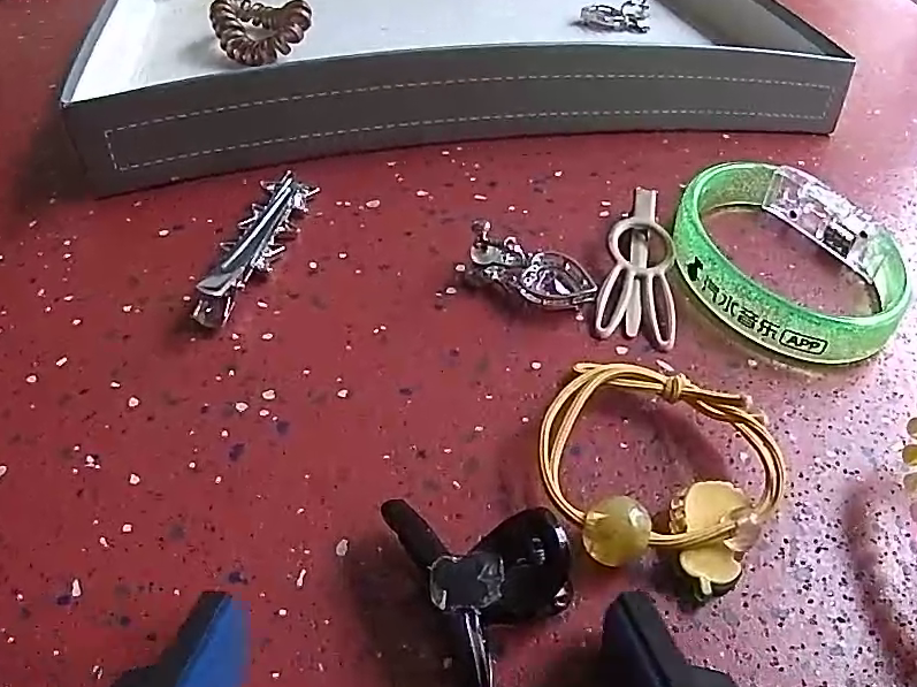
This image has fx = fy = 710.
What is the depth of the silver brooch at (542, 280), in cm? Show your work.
Actual size ≈ 3.4 cm
Endpoints: (468, 251), (592, 300)
Apparent size = √((592 − 468)² + (300 − 251)²) = 133 px
Depth = focal length × actual size / apparent size = 710 × 3.4 / 133 = 18.2 cm
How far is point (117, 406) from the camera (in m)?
0.16
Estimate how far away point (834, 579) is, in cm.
13.1
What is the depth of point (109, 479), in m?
0.15
